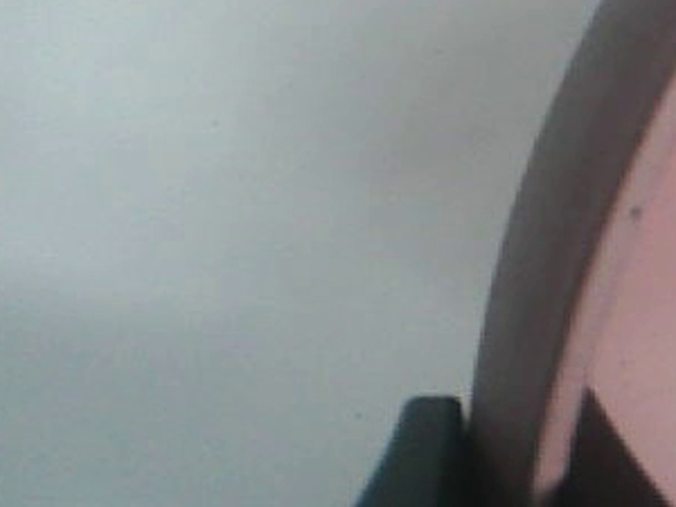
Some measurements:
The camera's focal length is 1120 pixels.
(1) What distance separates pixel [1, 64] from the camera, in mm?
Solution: 189 millimetres
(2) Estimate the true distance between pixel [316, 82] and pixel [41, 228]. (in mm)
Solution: 55 millimetres
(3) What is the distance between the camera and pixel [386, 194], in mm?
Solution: 229 millimetres
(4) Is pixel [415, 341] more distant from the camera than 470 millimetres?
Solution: no
